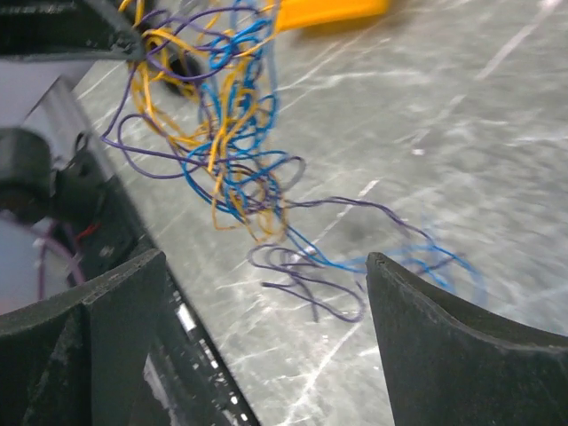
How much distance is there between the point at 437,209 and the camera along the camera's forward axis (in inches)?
12.17

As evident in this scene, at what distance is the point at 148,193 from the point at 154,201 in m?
0.018

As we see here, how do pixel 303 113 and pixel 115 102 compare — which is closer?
pixel 303 113

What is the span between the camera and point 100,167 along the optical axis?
52.0 centimetres

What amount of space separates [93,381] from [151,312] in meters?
0.042

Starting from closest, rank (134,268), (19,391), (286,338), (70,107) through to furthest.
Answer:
(19,391), (134,268), (286,338), (70,107)

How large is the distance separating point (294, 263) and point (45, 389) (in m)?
0.286

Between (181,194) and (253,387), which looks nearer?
(253,387)

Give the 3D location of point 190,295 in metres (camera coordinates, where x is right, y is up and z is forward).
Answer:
(-0.097, -0.085, 0.395)

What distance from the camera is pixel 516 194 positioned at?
0.940 ft

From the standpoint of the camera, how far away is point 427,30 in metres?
0.361

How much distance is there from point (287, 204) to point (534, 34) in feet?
0.828

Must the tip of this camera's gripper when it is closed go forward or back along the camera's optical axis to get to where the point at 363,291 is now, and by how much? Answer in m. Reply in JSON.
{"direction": "forward", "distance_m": 0.168}

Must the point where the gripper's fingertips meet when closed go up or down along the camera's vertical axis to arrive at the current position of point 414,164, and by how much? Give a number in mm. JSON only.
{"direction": "up", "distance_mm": 59}

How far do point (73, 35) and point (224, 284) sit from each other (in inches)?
9.93

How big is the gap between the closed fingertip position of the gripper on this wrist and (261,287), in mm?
219

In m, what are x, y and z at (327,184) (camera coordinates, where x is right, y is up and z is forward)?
(0.041, 0.027, 0.360)

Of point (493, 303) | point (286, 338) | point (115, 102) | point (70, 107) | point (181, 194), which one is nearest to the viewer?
point (493, 303)

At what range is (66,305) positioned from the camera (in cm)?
8.8

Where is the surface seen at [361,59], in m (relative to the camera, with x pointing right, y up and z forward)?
(0.078, 0.153, 0.384)

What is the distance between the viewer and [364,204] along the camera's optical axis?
0.339 meters

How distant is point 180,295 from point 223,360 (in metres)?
0.086

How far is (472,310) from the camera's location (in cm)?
8.8

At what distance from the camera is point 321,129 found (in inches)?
15.04

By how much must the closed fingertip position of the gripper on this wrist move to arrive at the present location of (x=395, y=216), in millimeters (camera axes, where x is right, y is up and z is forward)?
(101, 15, 174)

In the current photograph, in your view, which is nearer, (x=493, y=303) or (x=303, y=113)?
(x=493, y=303)

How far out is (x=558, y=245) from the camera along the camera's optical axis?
0.266 m
